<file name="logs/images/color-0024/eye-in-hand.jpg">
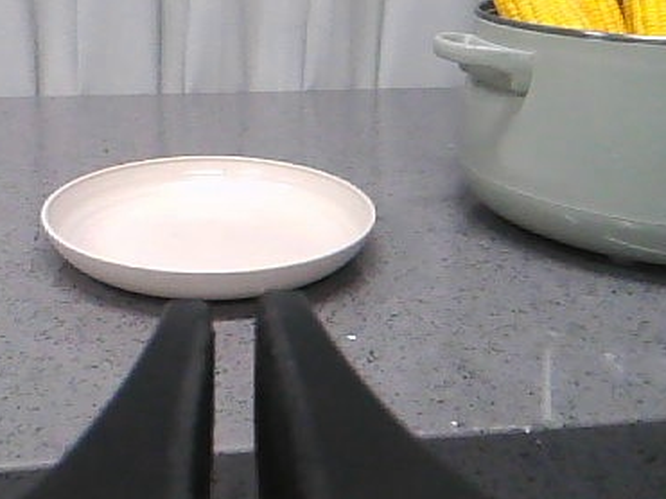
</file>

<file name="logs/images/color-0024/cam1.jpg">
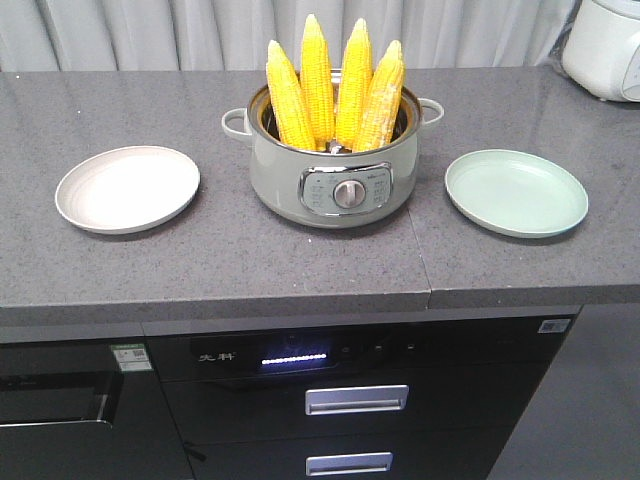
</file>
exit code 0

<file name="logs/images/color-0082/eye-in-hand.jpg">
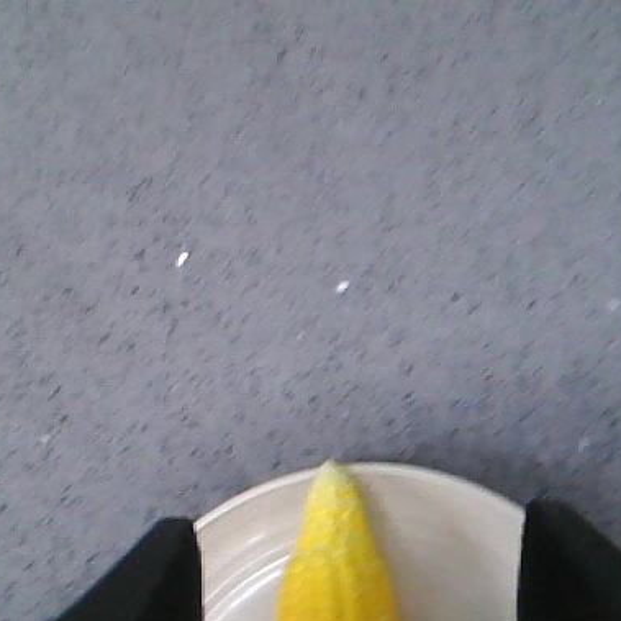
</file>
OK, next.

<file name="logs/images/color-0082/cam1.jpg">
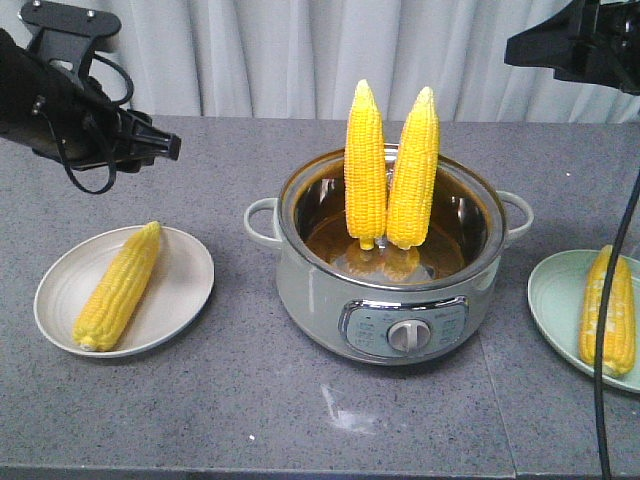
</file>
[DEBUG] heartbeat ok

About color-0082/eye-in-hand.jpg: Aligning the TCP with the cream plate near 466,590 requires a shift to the right.
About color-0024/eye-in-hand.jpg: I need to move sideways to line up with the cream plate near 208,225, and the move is 0.007 meters to the left.
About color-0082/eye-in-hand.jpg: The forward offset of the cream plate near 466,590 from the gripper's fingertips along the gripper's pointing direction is 0.133 meters.
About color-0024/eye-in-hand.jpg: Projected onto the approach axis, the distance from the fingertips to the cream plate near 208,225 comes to 0.401 meters.
